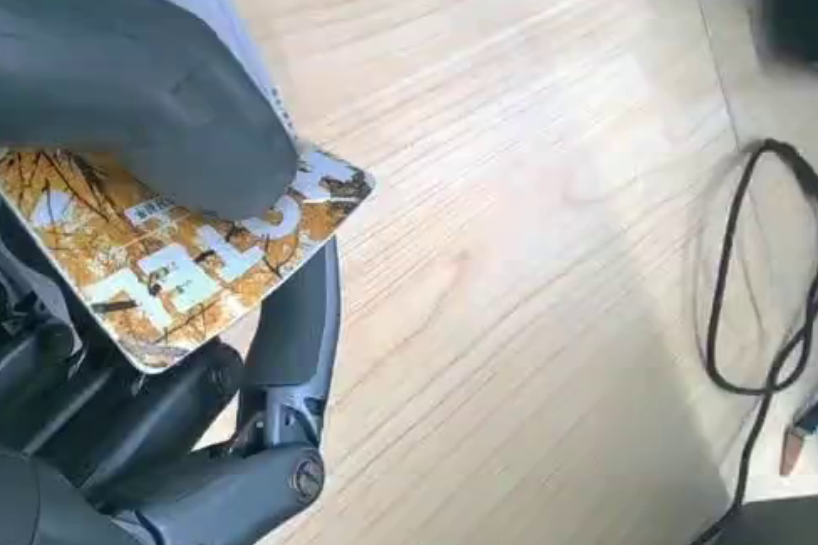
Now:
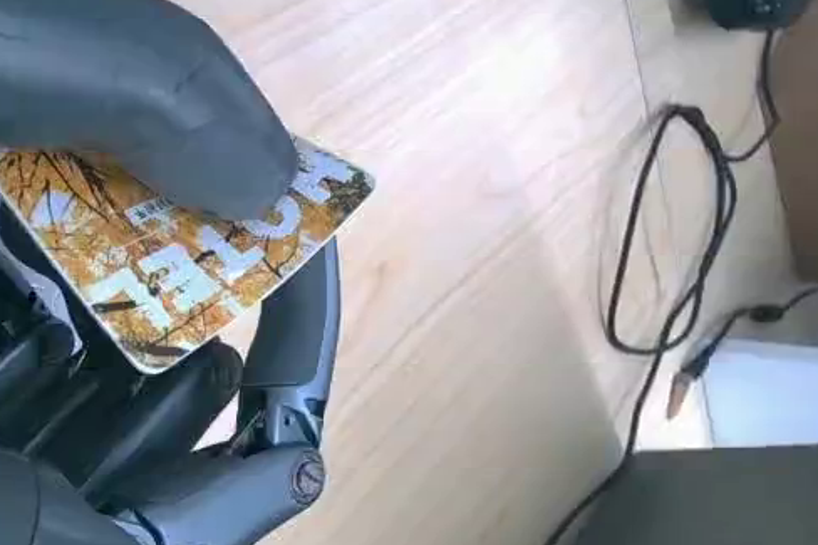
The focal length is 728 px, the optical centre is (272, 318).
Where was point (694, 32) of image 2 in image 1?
[783, 73]
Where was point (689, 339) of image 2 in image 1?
[801, 385]
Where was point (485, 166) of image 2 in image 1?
[568, 172]
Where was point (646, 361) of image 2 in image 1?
[753, 403]
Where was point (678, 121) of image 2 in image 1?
[770, 156]
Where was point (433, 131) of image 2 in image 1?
[514, 129]
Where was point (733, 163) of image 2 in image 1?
out of view
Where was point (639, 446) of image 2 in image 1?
[749, 497]
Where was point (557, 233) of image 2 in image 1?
[646, 251]
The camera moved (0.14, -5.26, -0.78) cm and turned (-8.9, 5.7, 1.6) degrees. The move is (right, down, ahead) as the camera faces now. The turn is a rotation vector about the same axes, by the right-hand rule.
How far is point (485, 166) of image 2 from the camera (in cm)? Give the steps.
Same point in image 1: (568, 172)
Lens distortion: small
With the camera's turn undone = (568, 172) rotated by (8.9, -5.7, -1.6) degrees = (492, 50)
Parallax in y = 50 - 166 = -116 px
Pixels from centre = 50 - 318 = -268 px
Depth = (focal length × move down - pixels from centre × move ahead) / parallax = (728 × (-5.26) - (-268) × (-0.78)) / (-116) = (-3829.28 - 209.04) / (-116) = -4038.32 / (-116) = 34.8 cm
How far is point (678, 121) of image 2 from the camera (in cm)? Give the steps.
Same point in image 1: (770, 156)
Lens distortion: small
With the camera's turn undone = (770, 156) rotated by (8.9, -5.7, -1.6) degrees = (685, 33)
Parallax in y = 33 - 121 = -88 px
Pixels from centre = 33 - 318 = -285 px
Depth = (focal length × move down - pixels from centre × move ahead) / parallax = (728 × (-5.26) - (-285) × (-0.78)) / (-88) = (-3829.28 - 222.3) / (-88) = -4051.58 / (-88) = 46.0 cm
